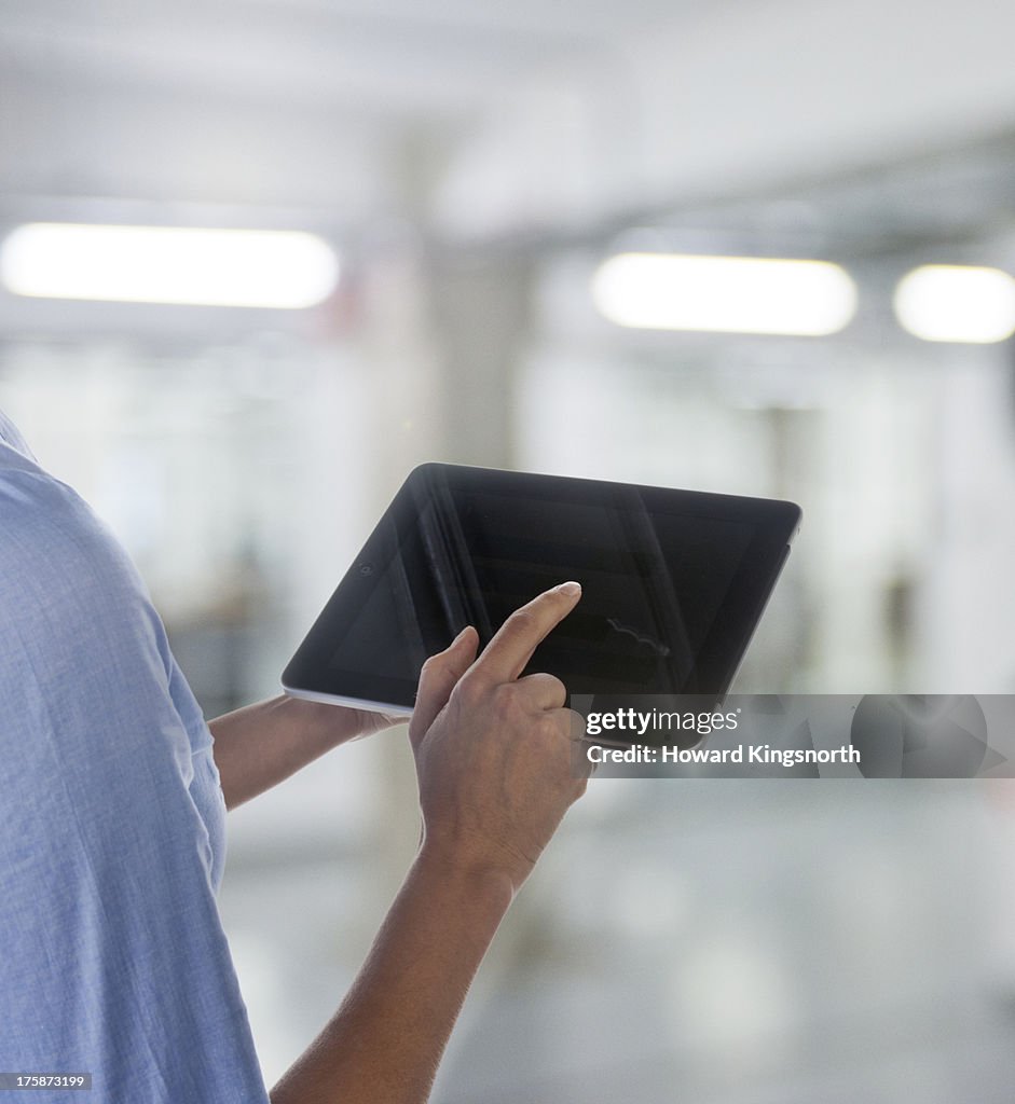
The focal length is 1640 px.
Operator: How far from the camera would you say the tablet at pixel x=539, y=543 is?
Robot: 0.908 m
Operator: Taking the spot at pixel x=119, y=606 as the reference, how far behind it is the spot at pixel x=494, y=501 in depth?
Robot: 0.223 m
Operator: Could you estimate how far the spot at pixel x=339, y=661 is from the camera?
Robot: 0.905 m
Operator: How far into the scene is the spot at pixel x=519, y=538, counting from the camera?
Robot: 0.913 m
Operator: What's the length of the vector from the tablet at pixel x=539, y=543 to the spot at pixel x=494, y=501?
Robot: 0.042 m
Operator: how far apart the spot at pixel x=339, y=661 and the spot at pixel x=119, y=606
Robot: 0.214 m
